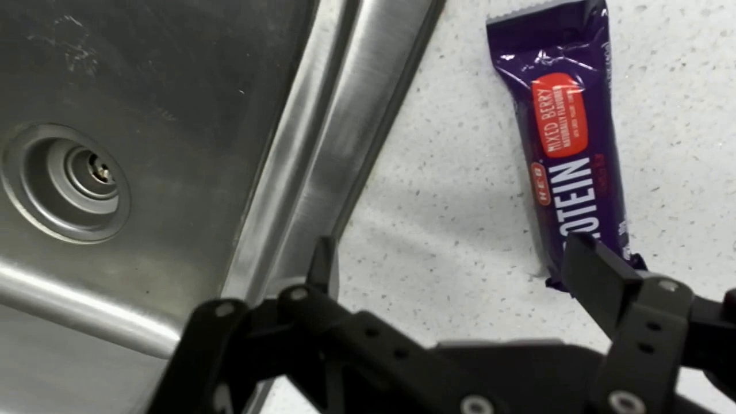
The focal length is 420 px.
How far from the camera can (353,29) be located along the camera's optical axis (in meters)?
0.19

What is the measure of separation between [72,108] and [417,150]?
0.964ft

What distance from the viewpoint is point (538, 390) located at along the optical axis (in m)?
0.08

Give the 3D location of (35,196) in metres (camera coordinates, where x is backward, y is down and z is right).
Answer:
(-0.367, -0.010, -0.291)

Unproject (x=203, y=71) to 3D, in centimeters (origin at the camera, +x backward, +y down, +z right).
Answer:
(-31.8, -10.3, -12.6)

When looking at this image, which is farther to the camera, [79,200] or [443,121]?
[79,200]

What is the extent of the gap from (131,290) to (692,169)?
0.42 metres

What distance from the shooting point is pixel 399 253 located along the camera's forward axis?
243 mm

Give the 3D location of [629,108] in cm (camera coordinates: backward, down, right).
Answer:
(-20.1, -4.7, 12.3)

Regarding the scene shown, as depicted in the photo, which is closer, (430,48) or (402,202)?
(430,48)

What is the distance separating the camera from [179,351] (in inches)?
3.72

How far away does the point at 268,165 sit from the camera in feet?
0.72

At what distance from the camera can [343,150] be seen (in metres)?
0.21

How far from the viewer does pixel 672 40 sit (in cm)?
18.8

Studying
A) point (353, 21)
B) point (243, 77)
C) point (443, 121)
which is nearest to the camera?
point (353, 21)

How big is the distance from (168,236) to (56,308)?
0.11m

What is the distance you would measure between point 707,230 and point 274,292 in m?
0.24

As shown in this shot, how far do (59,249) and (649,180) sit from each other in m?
0.45

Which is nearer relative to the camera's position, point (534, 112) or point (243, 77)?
point (534, 112)

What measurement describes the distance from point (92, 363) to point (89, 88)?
224 mm

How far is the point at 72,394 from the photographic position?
0.33 meters

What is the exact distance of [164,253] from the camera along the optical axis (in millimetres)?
385

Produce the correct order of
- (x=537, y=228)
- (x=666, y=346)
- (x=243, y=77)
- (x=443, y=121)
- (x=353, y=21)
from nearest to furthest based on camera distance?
(x=666, y=346), (x=353, y=21), (x=443, y=121), (x=537, y=228), (x=243, y=77)
